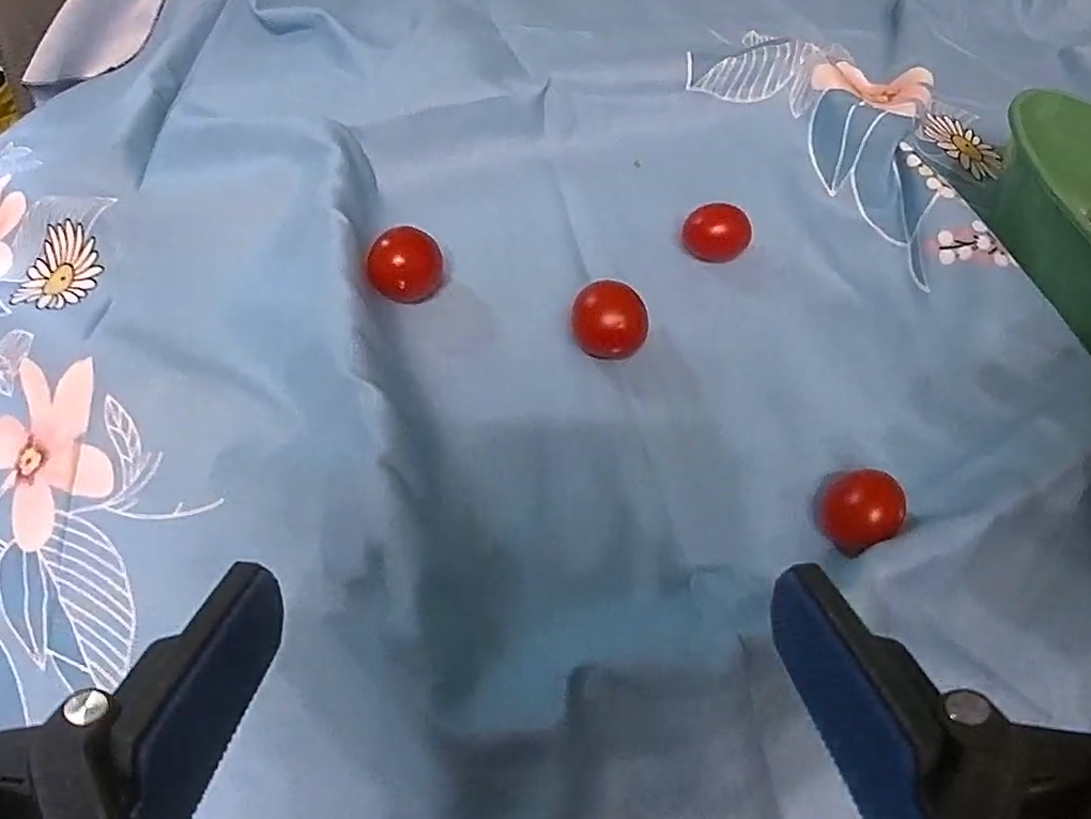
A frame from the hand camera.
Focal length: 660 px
Query: Trimming one side off the image so that the green bowl seen at (1076, 157) stays in, which side goes, the right or left?
Result: Left
Query: If a pan meant to centre the green bowl seen at (1076, 157) went the wrong way, which edge of the view would the green bowl seen at (1076, 157) drift toward, left or right?
Result: Right
